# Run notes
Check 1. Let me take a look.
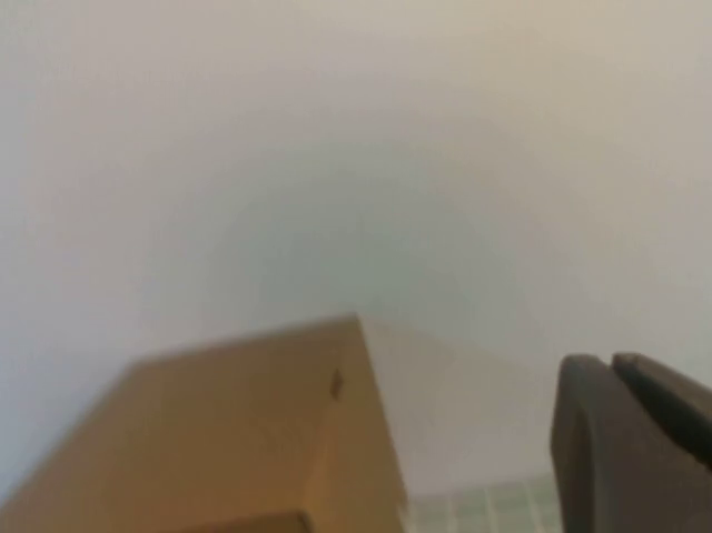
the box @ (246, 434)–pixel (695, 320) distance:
0.475 meters
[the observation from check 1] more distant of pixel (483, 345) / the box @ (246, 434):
pixel (483, 345)
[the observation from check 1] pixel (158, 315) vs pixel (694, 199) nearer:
pixel (694, 199)
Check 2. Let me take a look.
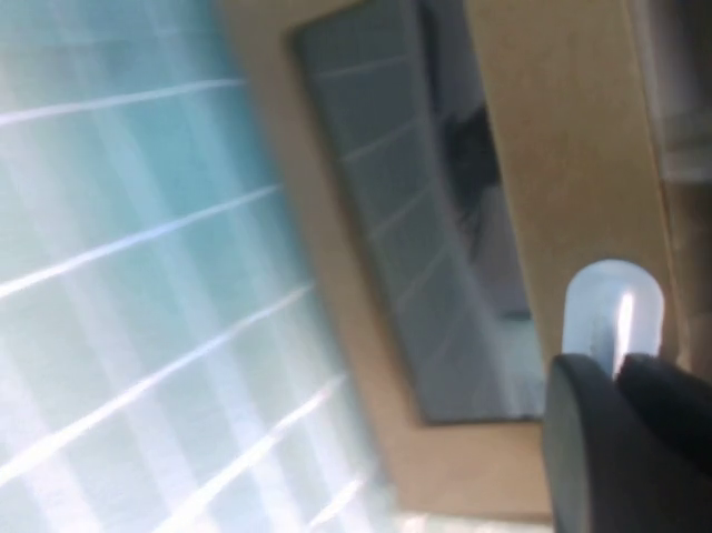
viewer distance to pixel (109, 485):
0.227 meters
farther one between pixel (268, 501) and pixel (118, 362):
pixel (268, 501)
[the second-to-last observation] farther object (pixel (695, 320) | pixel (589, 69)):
pixel (695, 320)
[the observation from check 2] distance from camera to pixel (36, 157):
0.226 meters
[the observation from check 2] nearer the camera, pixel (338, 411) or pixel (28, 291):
pixel (28, 291)
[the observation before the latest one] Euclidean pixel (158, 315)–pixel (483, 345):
0.363 meters
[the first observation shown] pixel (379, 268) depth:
0.709 meters
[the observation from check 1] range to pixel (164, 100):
0.655 meters
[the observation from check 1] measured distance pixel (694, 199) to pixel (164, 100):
0.518 meters
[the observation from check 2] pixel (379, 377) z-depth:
0.315 meters
